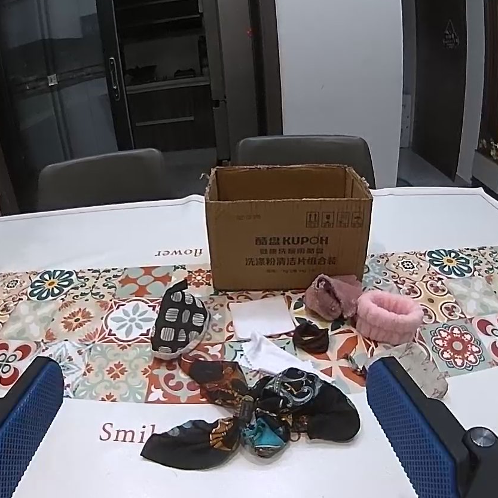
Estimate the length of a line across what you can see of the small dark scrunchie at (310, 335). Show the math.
Real size ≈ 4.8 cm
Endpoints: (293, 330), (328, 345)
Size in the image = √((328 − 293)² + (345 − 330)²) = 38 px
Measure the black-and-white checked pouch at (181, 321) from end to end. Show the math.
Real size ≈ 8.8 cm
Endpoints: (171, 359), (190, 291)
Size in the image = √((190 − 171)² + (359 − 291)²) = 71 px
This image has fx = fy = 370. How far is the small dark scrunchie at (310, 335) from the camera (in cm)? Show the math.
Distance = focal length × real size ÷ size in the image = 370 × 4.8 ÷ 38 = 46.7 cm
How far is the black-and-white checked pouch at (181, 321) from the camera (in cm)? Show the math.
Distance = focal length × real size ÷ size in the image = 370 × 8.8 ÷ 71 = 45.9 cm
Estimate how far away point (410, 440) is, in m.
0.077
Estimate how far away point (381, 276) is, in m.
0.552
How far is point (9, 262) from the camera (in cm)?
70.0
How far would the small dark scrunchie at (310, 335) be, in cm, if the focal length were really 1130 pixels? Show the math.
Distance = focal length × real size ÷ size in the image = 1130 × 4.8 ÷ 38 = 142.7 cm
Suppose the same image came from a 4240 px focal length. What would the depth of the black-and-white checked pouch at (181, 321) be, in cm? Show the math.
Distance = focal length × real size ÷ size in the image = 4240 × 8.8 ÷ 71 = 525.5 cm
